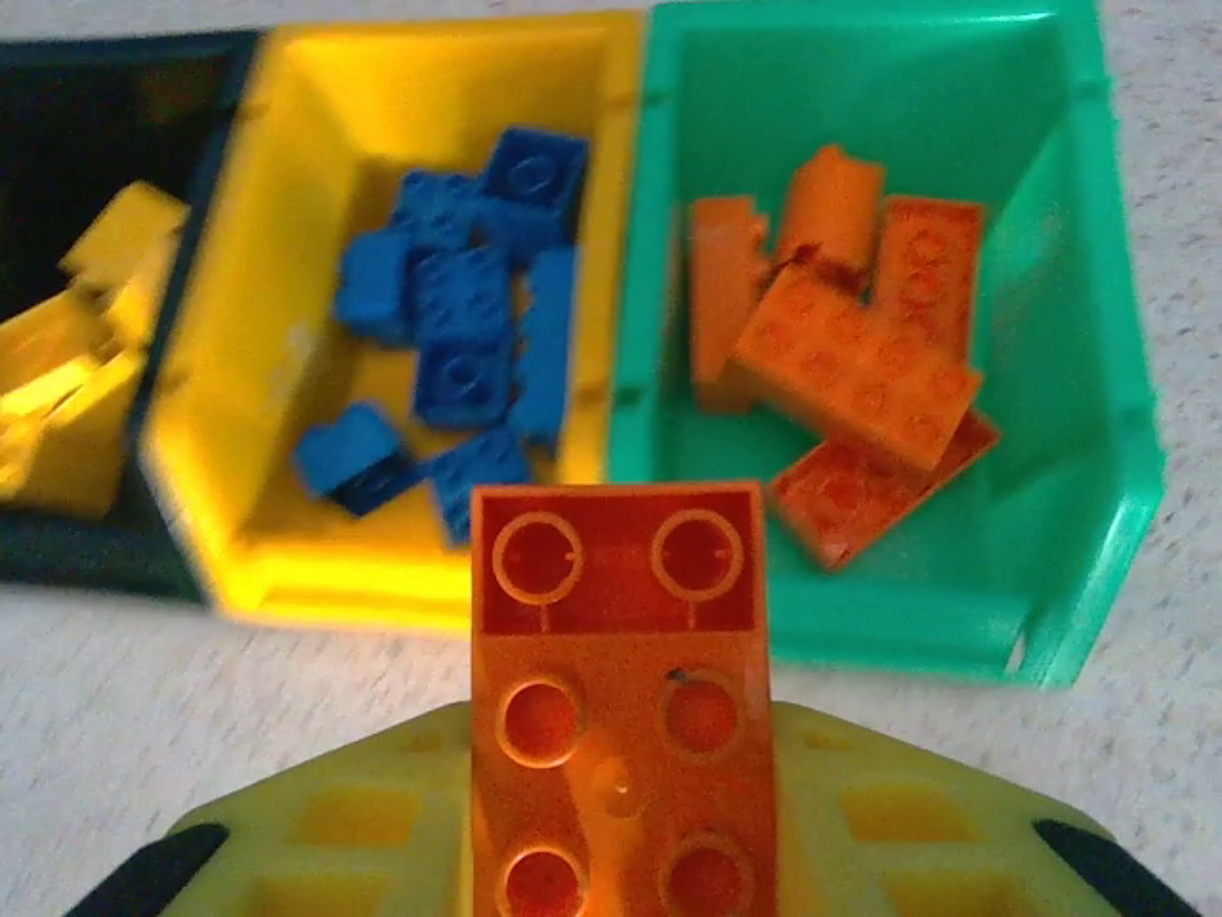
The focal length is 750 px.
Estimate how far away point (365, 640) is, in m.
0.252
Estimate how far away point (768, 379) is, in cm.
20.7
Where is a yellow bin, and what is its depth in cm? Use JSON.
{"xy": [350, 106], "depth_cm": 25.0}
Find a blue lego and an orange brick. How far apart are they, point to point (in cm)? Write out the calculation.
Blue lego: pixel (354, 463), depth ≈ 23.1 cm
Orange brick: pixel (621, 721), depth ≈ 7.5 cm
Gap across the image ≈ 8.5 cm
Depth gap = 23.1 - 7.5 = 15.6 cm
Distance = sqrt(gap across the image^2 + depth gap^2) = sqrt(8.5^2 + 15.6^2) = 17.8 cm
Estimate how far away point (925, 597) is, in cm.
18.7
